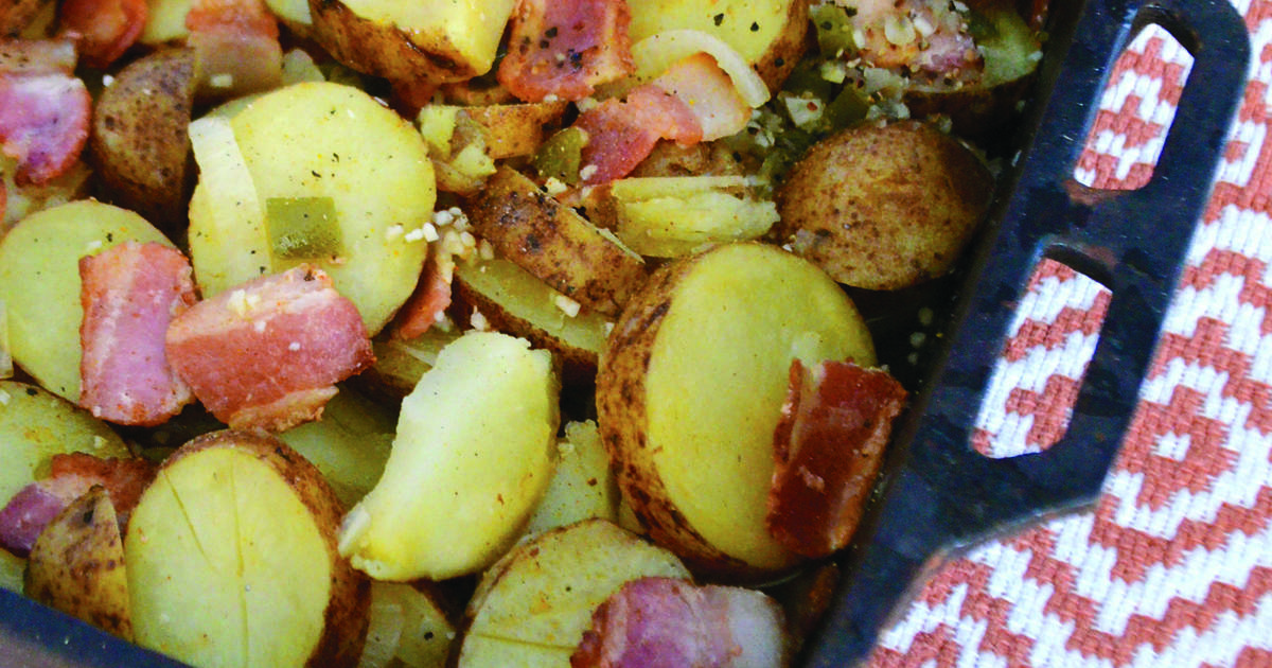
[request] How far would I have to move to get from the bacon piece near (271, 349) to the potato wedge near (706, 399) in a straight line?
[reply] 0.075 meters
[request] how wide would u say the bacon piece near (271, 349) is
[reply] 0.026 meters
[request] the potato wedge near (706, 399) how wide
[reply] 0.046 meters
[request] Find the distance between the potato wedge near (706, 399) and the camera.
[reply] 0.272 meters
[request] Give the depth of the bacon piece near (271, 349) relative to the camera.
[reply] 0.274 meters
